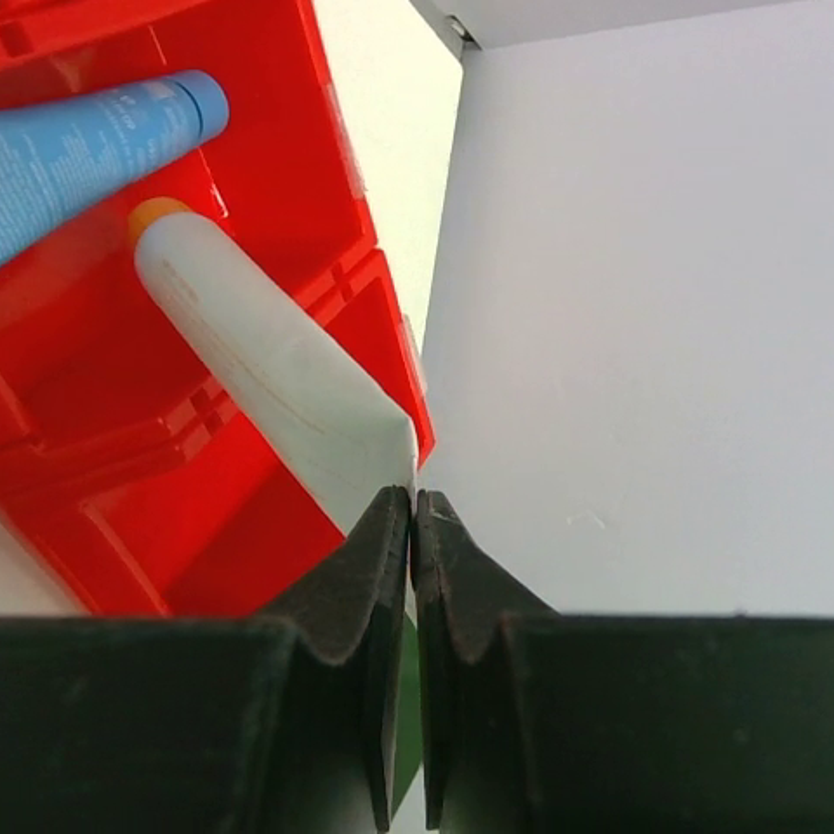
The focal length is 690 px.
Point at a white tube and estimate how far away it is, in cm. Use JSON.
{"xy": [327, 417], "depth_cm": 15.9}
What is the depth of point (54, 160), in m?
0.21
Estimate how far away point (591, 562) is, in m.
0.48
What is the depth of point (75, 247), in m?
0.26
